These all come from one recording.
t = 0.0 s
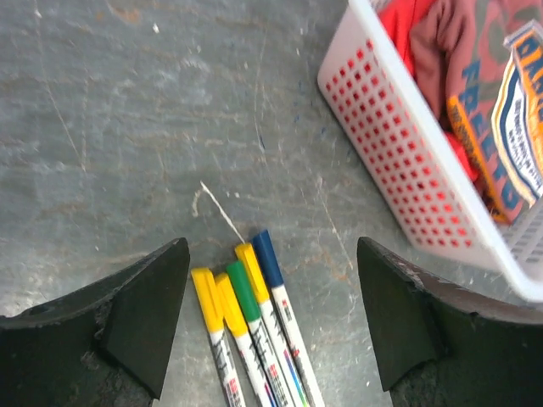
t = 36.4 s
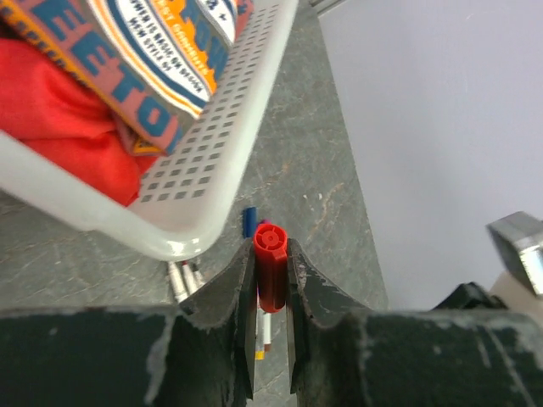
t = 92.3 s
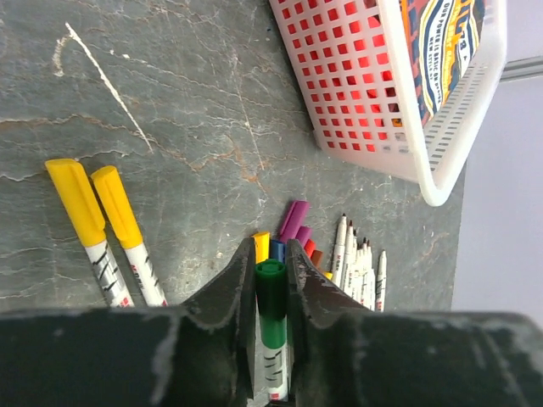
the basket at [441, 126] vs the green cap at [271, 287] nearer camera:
The green cap.
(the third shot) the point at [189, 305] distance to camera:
76 mm.
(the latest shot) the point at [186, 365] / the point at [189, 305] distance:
38 mm.
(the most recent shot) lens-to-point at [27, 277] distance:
143 mm.
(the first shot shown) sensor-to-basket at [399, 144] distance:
241 mm.
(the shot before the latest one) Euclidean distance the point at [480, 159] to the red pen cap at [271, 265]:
602 mm.
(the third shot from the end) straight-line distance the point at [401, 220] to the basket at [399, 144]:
83 mm.
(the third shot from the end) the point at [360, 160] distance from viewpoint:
308 mm.
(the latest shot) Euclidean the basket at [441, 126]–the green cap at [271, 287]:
266 mm.
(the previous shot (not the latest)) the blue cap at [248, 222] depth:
360 mm.
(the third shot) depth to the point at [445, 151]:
279 mm.
